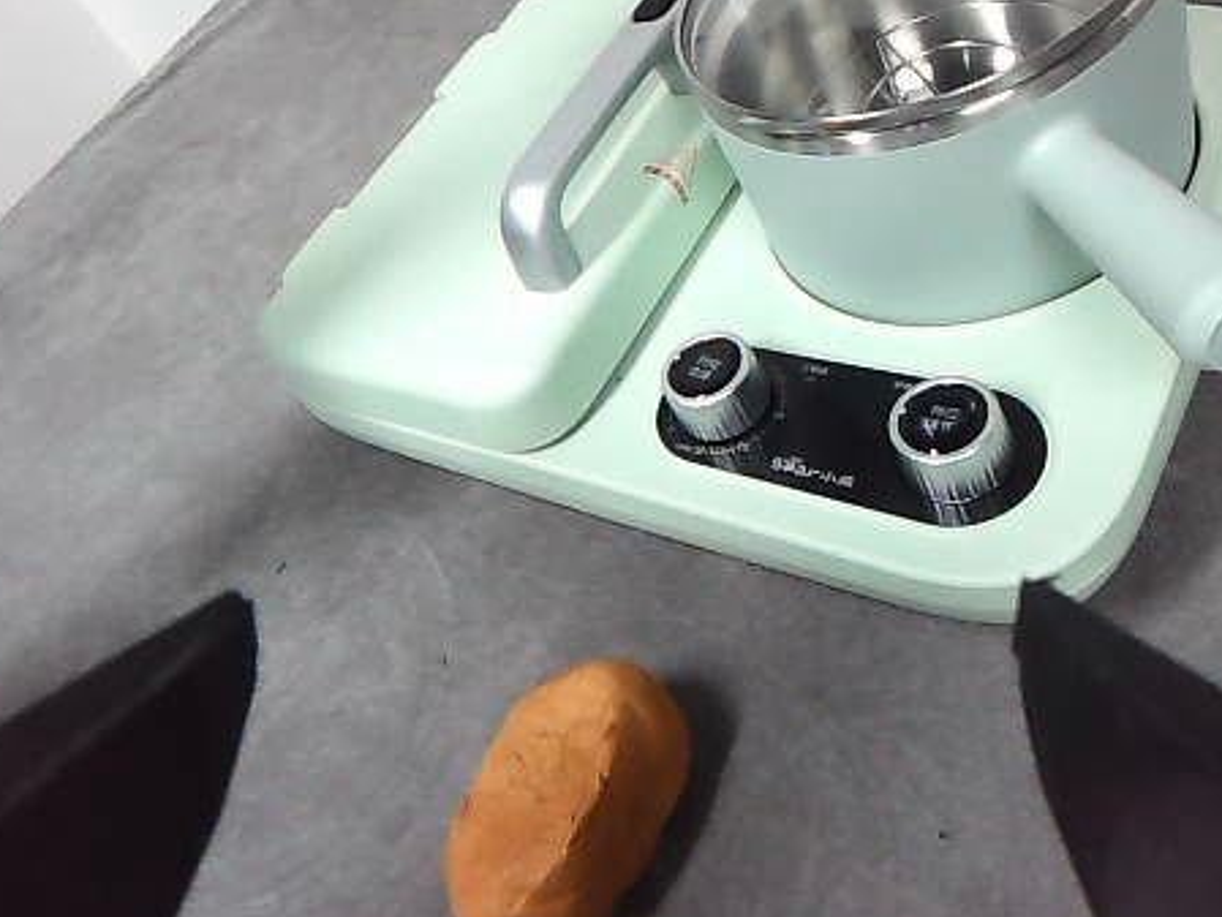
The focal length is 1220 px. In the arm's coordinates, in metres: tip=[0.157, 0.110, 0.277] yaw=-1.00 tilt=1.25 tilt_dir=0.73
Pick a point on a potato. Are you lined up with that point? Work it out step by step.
Potato: pixel (570, 812)
Where the gripper would land if lowered straight down: below the picture
Error right in the picture ≈ -0.119 m
Error up in the picture ≈ 0.102 m
Picture right, in the arm's axes = (cos(yaw), sin(yaw)) = (cos(-1.00), sin(-1.00)) = (0.540, -0.841)
Picture up, in the arm's axes = (-sin(yaw), cos(yaw)) = (0.841, 0.540)
Move = error right × picture right + error up × picture up = -0.119 × (0.540, -0.841) + 0.102 × (0.841, 0.540) = (0.022, 0.155) m
New position = tip + move = (0.157, 0.110) + (0.022, 0.155) = (0.179, 0.265) m
Length of the move = √(0.022² + 0.155²) = 0.157 m
Lined up (within 0.02 m)? 0.157 ≥ 0.02, so no
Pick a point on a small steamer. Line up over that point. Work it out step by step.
Small steamer: pixel (967, 148)
Where the gripper would land if lowered straight down: below the picture
Error right in the picture ≈ 0.047 m
Error up in the picture ≈ 0.227 m
Picture right, in the arm's axes = (cos(yaw), sin(yaw)) = (cos(-1.00), sin(-1.00)) = (0.540, -0.841)
Picture up, in the arm's axes = (-sin(yaw), cos(yaw)) = (0.841, 0.540)
Move = error right × picture right + error up × picture up = 0.047 × (0.540, -0.841) + 0.227 × (0.841, 0.540) = (0.216, 0.083) m
New position = tip + move = (0.157, 0.110) + (0.216, 0.083) = (0.373, 0.193) m
Length of the move = √(0.216² + 0.083²) = 0.231 m
Already lined up (within 0.02 m)? 0.231 ≥ 0.02, so no
